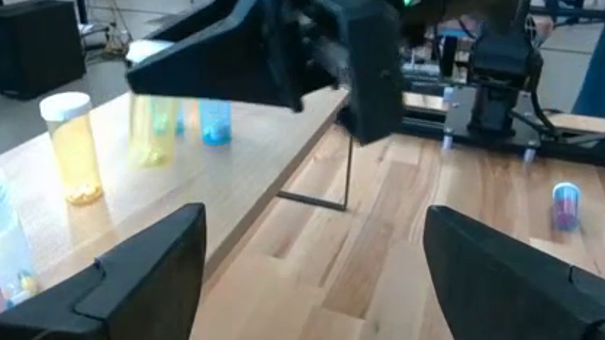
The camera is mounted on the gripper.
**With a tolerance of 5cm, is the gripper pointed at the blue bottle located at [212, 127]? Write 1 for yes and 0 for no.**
0

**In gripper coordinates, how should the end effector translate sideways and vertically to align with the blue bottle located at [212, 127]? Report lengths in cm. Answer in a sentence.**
It's 6.2cm left and 5.0cm down.

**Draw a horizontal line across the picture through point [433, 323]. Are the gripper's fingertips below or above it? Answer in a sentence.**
The gripper's fingertips appear above point [433, 323] in the picture.

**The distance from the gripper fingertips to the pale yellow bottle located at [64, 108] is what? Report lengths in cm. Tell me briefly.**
Estimated at 20.5cm.

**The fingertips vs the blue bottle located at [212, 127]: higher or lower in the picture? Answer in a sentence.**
The fingertips are lower in the picture.

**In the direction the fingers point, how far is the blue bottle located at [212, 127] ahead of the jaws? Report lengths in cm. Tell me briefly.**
23.6cm forward.

